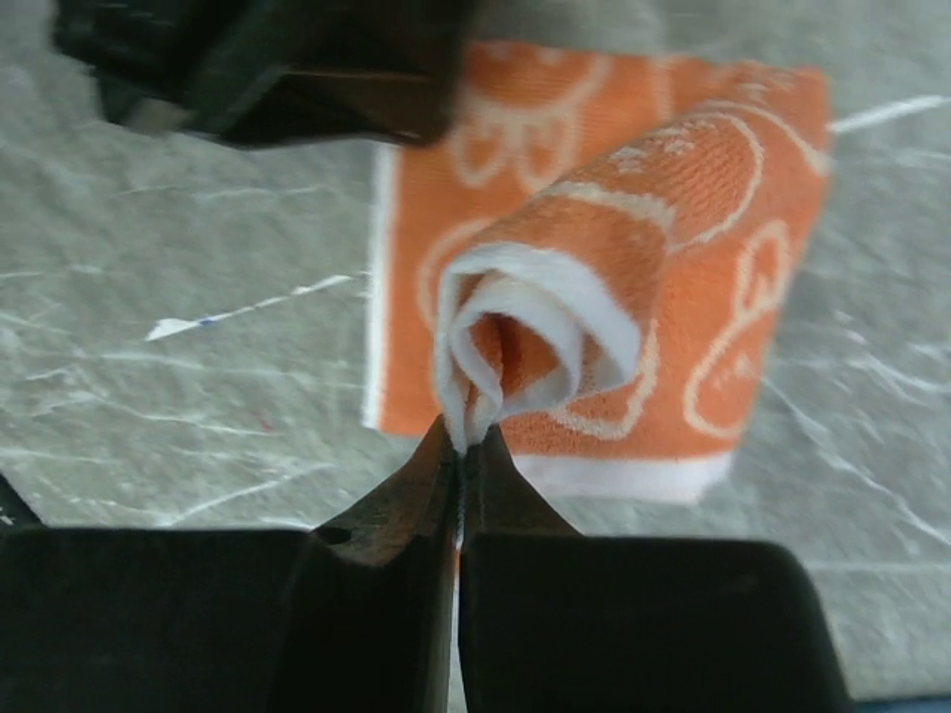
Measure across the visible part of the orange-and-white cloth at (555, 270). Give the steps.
True size: about 14.1 cm
Edge pixels: (375, 256), (787, 290)
Size in pixels = sqrt((787 - 375)^2 + (290 - 256)^2) = 413 px
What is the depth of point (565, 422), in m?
0.206
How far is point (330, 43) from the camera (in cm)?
11.1
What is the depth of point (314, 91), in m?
0.126
